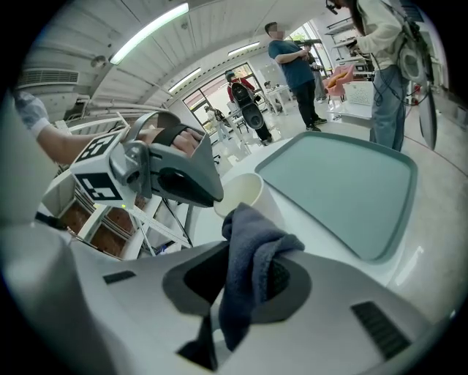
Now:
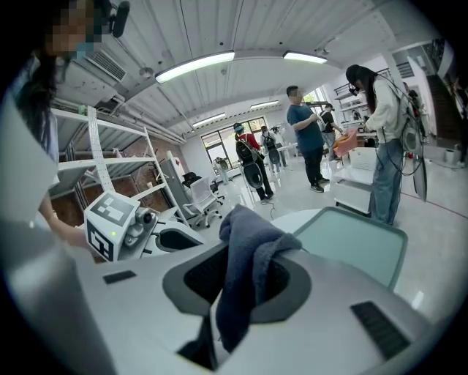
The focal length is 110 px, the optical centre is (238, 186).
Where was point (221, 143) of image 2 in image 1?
[206, 101]
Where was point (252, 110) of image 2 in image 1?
[232, 58]
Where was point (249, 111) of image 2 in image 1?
[229, 59]
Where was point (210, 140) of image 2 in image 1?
[193, 102]
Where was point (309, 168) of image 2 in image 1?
[302, 106]
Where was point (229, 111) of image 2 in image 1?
[206, 65]
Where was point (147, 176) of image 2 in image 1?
hidden
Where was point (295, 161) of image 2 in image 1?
[290, 105]
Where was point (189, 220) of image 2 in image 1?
hidden
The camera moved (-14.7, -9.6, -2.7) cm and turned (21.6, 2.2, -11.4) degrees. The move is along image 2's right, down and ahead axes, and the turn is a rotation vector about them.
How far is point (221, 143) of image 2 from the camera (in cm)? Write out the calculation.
In image 1: (206, 101)
Lens distortion: too large to triangulate
Depth by eye ≈ 447.5 cm
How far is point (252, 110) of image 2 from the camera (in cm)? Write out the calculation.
In image 1: (232, 58)
Lens distortion: too large to triangulate
Depth by eye ≈ 430.9 cm
